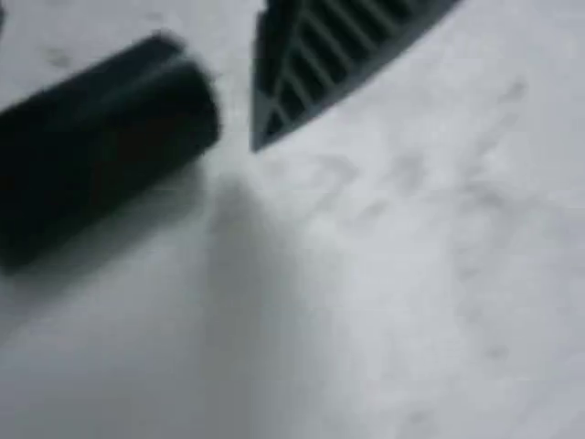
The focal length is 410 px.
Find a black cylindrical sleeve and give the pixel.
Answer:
(101, 152)

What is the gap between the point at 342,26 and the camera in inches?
2.73

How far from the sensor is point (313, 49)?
7.4 cm
